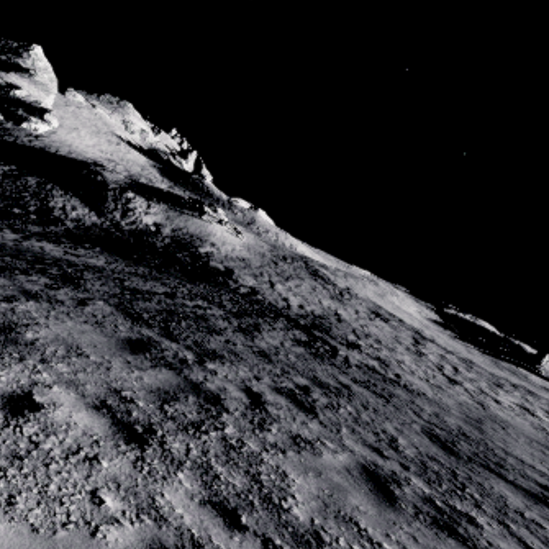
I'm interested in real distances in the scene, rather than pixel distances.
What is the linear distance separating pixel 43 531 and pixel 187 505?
4.37 ft

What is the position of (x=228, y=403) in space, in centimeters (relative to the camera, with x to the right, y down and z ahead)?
(-61, 169, 739)

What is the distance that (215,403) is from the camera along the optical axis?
7.17 m

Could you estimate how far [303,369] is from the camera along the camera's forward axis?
12.0m

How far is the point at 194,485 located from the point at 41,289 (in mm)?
6877

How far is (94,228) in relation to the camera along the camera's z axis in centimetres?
3020

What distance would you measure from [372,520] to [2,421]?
11.6 ft

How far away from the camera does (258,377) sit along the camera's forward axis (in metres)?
9.59

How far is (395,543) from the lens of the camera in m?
5.23

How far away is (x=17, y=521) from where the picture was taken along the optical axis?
3.14 metres

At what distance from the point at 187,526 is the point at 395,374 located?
13.7 meters

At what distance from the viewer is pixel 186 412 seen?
6429mm

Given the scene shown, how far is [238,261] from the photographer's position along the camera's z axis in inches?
1436

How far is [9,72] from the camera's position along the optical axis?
6724cm

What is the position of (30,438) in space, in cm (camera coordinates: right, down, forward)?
(-186, 121, 421)

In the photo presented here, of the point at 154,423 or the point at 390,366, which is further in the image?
the point at 390,366

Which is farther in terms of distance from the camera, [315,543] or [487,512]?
[487,512]

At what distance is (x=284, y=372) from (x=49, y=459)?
7092 mm

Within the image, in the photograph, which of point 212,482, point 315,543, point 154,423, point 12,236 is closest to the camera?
point 315,543

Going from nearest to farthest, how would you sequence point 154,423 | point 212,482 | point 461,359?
1. point 212,482
2. point 154,423
3. point 461,359

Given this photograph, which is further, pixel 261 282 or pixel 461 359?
pixel 461 359

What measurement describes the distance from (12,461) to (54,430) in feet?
2.63

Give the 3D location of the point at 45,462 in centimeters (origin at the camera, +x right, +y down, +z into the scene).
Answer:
(-162, 130, 394)
